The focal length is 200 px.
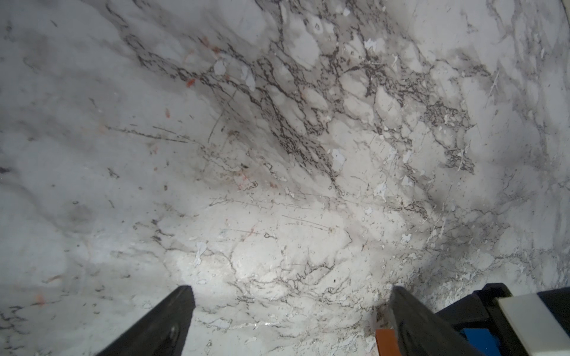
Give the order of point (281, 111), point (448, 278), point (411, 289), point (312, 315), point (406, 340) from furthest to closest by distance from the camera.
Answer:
point (448, 278) → point (411, 289) → point (312, 315) → point (281, 111) → point (406, 340)

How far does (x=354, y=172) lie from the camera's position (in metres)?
0.177

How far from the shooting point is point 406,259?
22.6cm

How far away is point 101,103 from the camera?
10.5cm

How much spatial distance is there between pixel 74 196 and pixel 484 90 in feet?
1.242

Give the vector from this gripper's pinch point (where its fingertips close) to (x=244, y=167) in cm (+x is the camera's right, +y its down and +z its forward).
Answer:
(-3.0, -6.0, 4.4)

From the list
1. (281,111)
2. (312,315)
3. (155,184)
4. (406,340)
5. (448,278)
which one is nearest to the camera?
(406,340)

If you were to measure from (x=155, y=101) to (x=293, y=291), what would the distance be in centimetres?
16.6

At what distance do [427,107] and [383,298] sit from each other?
0.643ft

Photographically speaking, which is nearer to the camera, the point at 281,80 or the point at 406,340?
the point at 406,340

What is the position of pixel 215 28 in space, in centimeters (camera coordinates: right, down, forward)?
(-4.3, -8.6, 11.9)

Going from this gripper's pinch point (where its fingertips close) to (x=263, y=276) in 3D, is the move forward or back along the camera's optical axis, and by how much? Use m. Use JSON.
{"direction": "forward", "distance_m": 0.065}

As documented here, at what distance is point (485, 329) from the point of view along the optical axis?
0.168 m

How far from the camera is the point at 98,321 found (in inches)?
4.77

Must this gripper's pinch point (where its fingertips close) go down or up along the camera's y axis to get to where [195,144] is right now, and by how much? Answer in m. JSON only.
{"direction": "up", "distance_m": 0.072}

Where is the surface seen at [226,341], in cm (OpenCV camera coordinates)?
(-4.8, 11.8, 15.7)

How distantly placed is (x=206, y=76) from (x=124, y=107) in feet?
0.155

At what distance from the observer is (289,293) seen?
17.2 cm

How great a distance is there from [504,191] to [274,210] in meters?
0.351

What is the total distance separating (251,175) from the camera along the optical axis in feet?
0.466

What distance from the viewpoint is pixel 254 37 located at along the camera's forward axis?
12.8 centimetres

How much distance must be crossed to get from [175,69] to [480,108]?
0.313m

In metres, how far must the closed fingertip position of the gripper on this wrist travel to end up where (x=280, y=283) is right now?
0.078

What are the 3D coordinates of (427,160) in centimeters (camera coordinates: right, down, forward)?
(14.8, -2.1, 21.2)

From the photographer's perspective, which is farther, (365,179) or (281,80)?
(365,179)

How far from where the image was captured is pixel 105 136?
0.353 feet

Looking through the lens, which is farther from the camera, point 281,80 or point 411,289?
point 411,289
